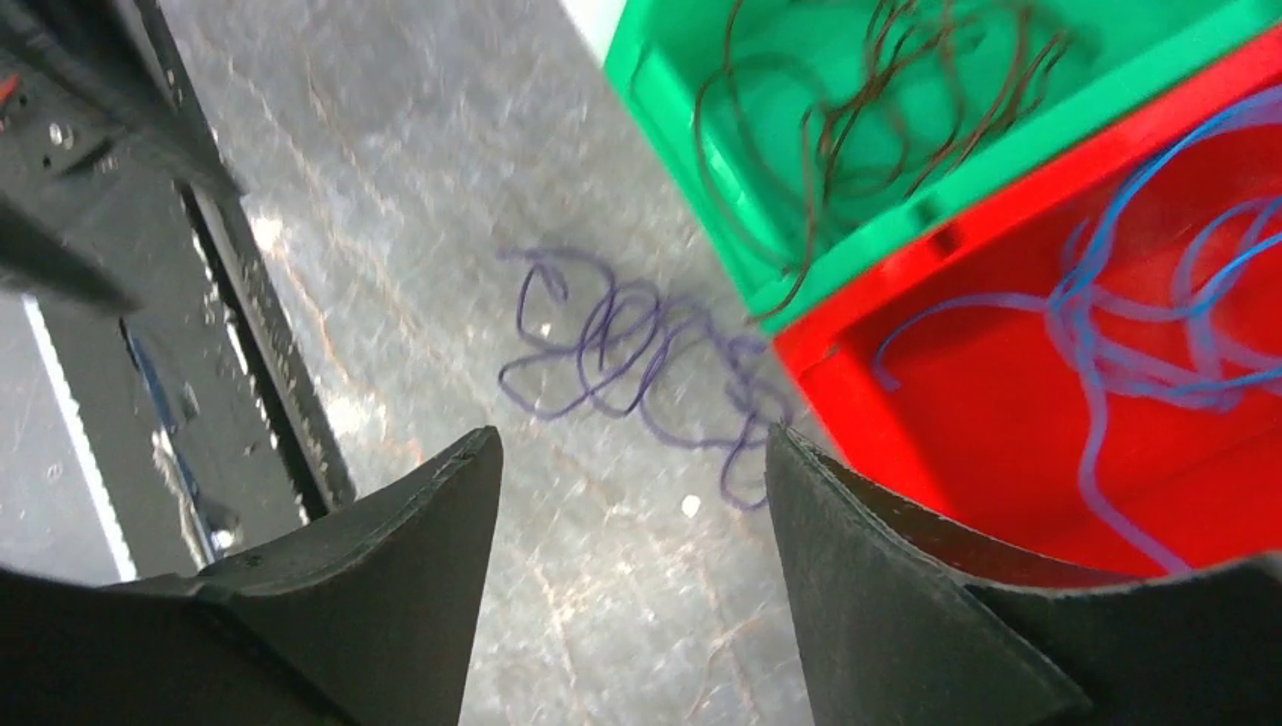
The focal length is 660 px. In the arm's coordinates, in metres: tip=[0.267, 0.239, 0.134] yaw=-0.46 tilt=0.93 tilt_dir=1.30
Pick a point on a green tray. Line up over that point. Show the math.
Green tray: pixel (1163, 49)
Going straight down, the gripper lands at: (709, 412)
Offset right in the image ≈ 0.126 m
Offset up in the image ≈ 0.095 m
Image right, in the arm's axes = (cos(yaw), sin(yaw)) = (cos(-0.46), sin(-0.46)) = (0.896, -0.444)
Image up, in the arm's axes = (-sin(yaw), cos(yaw)) = (0.444, 0.896)
Move = offset right × image right + offset up × image up = 0.126 × (0.896, -0.444) + 0.095 × (0.444, 0.896) = (0.155, 0.029) m
New position = tip + move = (0.267, 0.239) + (0.155, 0.029) = (0.422, 0.268) m
Distance to move = √(0.155² + 0.029²) = 0.158 m
Lined up to begin with (within 0.02 m)? 0.158 ≥ 0.02, so no
